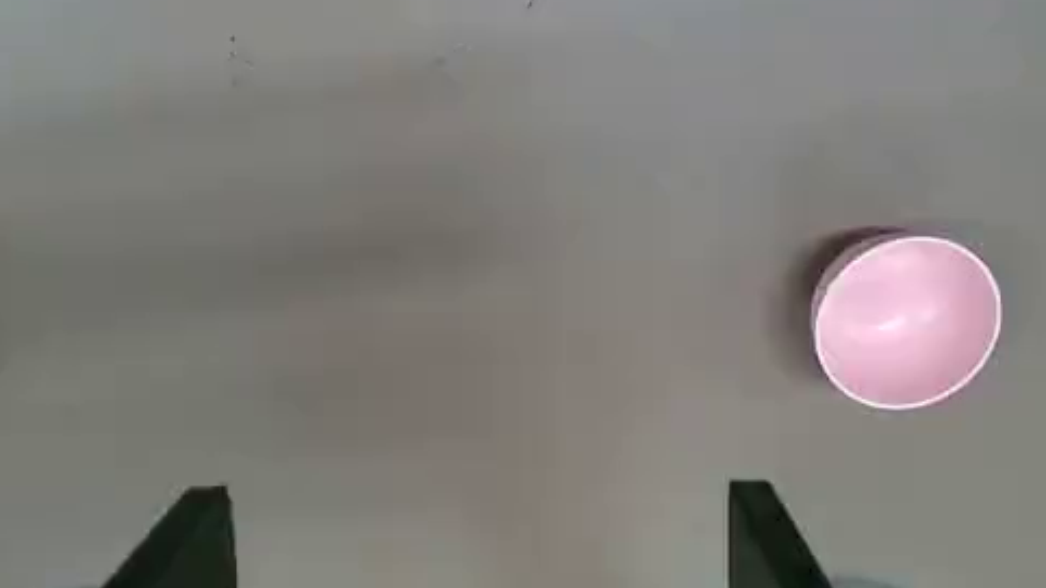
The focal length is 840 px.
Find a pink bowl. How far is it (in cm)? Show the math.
Location: (906, 309)
Edge pixels: (812, 322), (999, 322)
Size in pixels = 999 - 812 = 187 px
Real size ≈ 11.6 cm
Depth = focal length × real size / size in pixels = 840 × 11.6 / 187 = 52.1 cm
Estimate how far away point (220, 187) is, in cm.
55.2
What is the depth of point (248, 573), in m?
0.628
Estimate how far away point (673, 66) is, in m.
0.529
